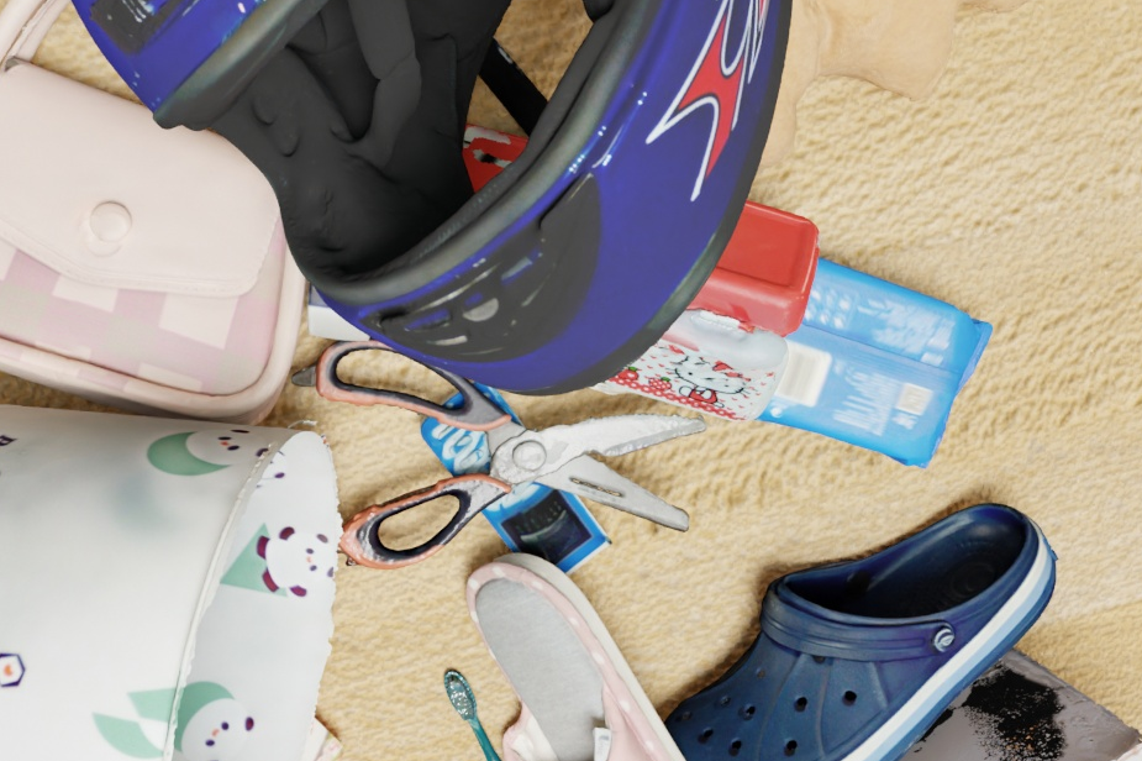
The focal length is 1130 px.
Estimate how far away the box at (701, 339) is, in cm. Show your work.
Opposite edges: (463, 157), (819, 258)
True size ≈ 18.9 cm
Size in pixels = √((819 − 463)² + (258 − 157)²) = 370 px
Depth = focal length × true size ÷ size in pixels = 1130 × 18.9 ÷ 370 = 57.7 cm
